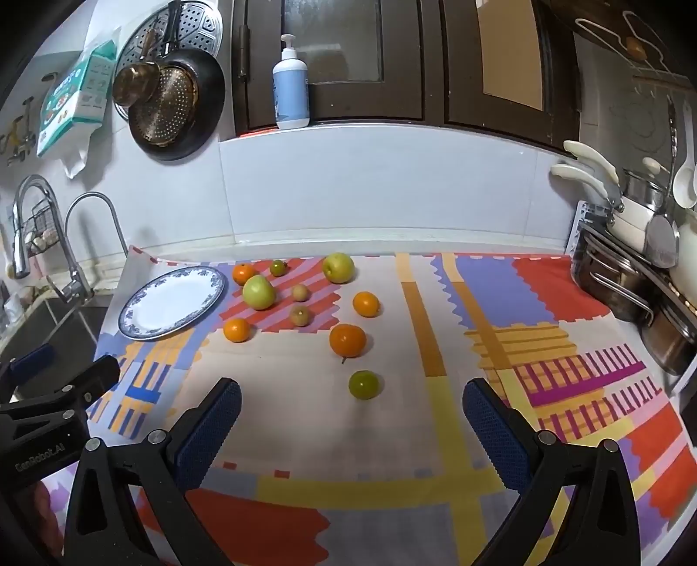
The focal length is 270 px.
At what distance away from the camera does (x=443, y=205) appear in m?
0.448

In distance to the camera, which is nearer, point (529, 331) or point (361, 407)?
point (361, 407)

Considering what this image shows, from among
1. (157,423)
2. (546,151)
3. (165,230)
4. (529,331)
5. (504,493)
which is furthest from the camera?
(165,230)

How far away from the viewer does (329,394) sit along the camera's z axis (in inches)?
10.34

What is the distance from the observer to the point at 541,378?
0.254 m

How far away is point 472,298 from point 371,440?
0.907ft

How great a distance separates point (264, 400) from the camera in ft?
0.835

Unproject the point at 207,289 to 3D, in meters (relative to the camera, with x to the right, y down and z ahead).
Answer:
(-0.255, -0.017, 0.423)

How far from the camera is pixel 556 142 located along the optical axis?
0.394 metres

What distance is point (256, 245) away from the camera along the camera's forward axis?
19.06 inches

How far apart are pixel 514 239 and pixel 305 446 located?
525 mm

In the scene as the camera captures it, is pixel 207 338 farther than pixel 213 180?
No

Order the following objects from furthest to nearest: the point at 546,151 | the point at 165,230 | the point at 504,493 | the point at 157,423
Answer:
the point at 165,230 > the point at 546,151 > the point at 157,423 > the point at 504,493

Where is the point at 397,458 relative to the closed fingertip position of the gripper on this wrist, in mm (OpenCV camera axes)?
(38, 100, 71)

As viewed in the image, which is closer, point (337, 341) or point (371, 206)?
point (337, 341)

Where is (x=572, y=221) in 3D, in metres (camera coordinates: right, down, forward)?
(0.499, -0.177, 0.437)

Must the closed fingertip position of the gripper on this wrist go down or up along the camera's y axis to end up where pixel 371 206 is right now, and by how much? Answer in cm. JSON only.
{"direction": "up", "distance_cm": 20.1}

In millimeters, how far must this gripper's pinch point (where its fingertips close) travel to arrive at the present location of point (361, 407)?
137

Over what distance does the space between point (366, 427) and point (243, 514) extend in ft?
0.457

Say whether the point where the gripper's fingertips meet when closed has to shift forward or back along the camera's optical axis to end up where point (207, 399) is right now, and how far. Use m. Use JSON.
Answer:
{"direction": "back", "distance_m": 0.047}

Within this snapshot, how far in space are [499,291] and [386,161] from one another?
0.953ft

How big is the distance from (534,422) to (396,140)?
442 mm

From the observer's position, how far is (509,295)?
0.396 metres

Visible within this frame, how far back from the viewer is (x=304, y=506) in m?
0.164

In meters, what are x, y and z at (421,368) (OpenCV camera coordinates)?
(0.077, 0.077, 0.286)

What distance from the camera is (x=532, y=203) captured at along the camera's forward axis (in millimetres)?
428

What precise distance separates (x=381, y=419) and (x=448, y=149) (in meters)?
0.422
